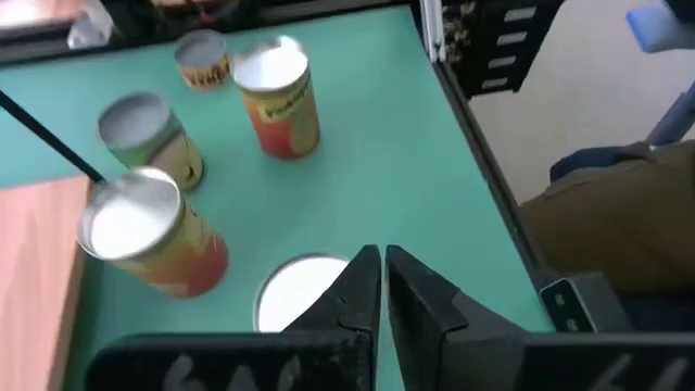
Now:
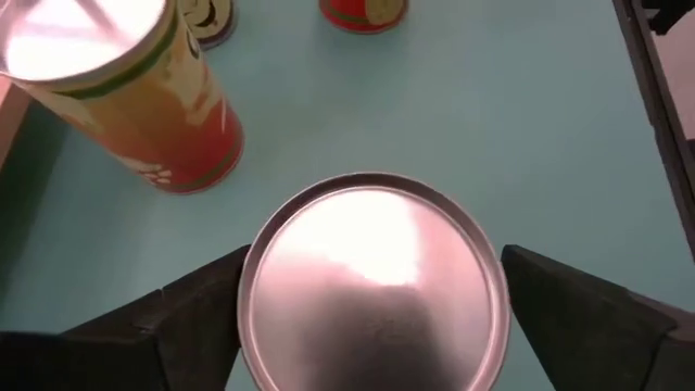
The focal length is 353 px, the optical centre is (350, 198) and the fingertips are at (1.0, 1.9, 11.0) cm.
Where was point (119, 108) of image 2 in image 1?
[163, 259]
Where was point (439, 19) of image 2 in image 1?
[343, 139]
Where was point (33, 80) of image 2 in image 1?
[114, 257]
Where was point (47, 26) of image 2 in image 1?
[115, 219]
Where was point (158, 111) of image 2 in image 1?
[181, 254]
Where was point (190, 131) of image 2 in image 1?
[198, 259]
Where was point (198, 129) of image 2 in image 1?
[202, 256]
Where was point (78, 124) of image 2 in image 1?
[134, 272]
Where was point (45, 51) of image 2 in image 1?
[117, 236]
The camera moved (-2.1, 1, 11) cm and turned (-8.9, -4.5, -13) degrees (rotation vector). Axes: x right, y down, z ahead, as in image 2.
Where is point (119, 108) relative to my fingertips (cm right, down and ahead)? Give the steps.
Match in image 1: (163, 259)
Lens distortion: small
Corrected for the turn = (163, 259) rotated by (8.9, 4.5, 13) degrees = (196, 164)
Disparity in x = 196 - 119 = 77 px
Pixels from centre = 196 - 350 = -154 px
Depth = (focal length * move right - pixels from centre * move ahead) / disparity = (353 * (-2.1) - (-154) * 11) / 77 = (-741.3 - (-1694)) / 77 = 952.7 / 77 = 12.4 cm
Right of the camera = (x - centre x) * depth / focal length = (119 - 350) * 12.4 / 353 = -8.1 cm
Down from the camera = (y - centre y) * depth / focal length = (108 - 198) * 12.4 / 353 = -3.2 cm
From the fingertips = (right, down, depth) - fingertips = (-8.1, -3.2, 12.4) - (1.0, 1.9, 11.0) = (-9.1, -5.1, 1.4) cm
If I closed now, would that point be between the fingertips? no
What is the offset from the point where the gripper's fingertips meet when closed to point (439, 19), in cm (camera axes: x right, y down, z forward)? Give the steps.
Match in image 1: (343, 139)
Lens distortion: small
Corrected for the turn = (343, 139) rotated by (8.9, 4.5, 13) degrees = (391, 84)
Disparity in y = 84 - 19 = 65 px
Pixels from centre = 84 - 198 = -114 px
Depth = (focal length * move down - pixels from centre * move ahead) / disparity = (353 * 1 - (-114) * 11) / 65 = (353 - (-1254)) / 65 = 1607 / 65 = 24.7 cm
Right of the camera = (x - centre x) * depth / focal length = (439 - 350) * 24.7 / 353 = 6.2 cm
Down from the camera = (y - centre y) * depth / focal length = (19 - 198) * 24.7 / 353 = -12.5 cm
From the fingertips = (right, down, depth) - fingertips = (6.2, -12.5, 24.7) - (1.0, 1.9, 11.0) = (5.2, -14.4, 13.7) cm
If I closed now, would that point be between the fingertips? no
